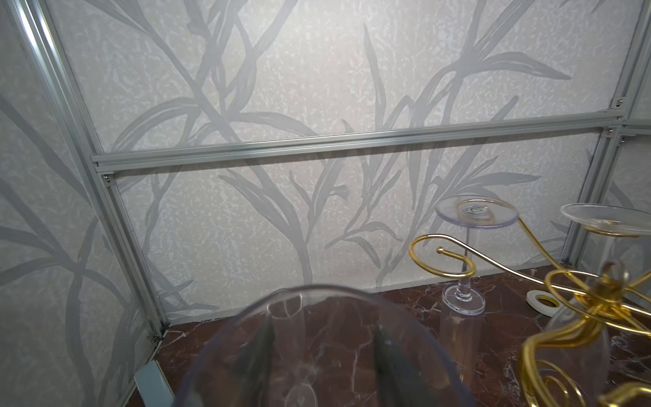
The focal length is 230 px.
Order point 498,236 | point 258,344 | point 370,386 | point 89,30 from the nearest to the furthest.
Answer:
point 258,344 → point 370,386 → point 89,30 → point 498,236

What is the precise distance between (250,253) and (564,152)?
0.87 meters

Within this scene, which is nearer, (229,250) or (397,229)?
(229,250)

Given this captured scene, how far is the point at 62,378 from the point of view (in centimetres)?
37.7

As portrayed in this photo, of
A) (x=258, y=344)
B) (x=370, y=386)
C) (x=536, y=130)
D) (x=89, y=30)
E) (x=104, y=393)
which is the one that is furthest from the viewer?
(x=536, y=130)

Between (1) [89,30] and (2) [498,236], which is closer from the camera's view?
(1) [89,30]

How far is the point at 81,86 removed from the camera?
42.5 centimetres

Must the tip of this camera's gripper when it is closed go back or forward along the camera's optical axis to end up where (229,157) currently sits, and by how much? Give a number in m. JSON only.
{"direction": "forward", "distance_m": 0.370}

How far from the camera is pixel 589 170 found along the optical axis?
2.070 ft

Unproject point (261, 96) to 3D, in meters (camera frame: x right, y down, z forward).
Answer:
(-0.131, -0.205, 0.473)

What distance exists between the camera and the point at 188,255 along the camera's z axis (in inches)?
22.05

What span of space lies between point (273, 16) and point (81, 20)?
32.8 cm

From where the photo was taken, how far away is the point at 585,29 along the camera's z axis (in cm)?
51.2

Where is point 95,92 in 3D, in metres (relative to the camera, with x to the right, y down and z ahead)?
(-0.433, -0.195, 0.430)

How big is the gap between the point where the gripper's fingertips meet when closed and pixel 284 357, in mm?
78

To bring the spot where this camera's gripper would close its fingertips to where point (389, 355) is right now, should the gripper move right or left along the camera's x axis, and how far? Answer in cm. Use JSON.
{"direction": "right", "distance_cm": 2.1}

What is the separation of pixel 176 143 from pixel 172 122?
3.9cm

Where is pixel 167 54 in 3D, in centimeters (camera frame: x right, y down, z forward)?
(-29.5, -26.0, 42.8)

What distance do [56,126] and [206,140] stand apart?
24.2cm

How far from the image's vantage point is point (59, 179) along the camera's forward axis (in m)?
0.41

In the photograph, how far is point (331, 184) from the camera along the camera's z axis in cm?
55.5

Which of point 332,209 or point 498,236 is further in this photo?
point 498,236

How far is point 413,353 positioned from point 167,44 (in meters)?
0.59

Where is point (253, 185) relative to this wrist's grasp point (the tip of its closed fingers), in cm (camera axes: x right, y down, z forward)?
(-16.3, -8.8, 43.6)

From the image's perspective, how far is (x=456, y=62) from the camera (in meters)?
0.50

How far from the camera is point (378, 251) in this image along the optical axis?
0.64 meters

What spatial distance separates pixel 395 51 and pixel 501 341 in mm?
608
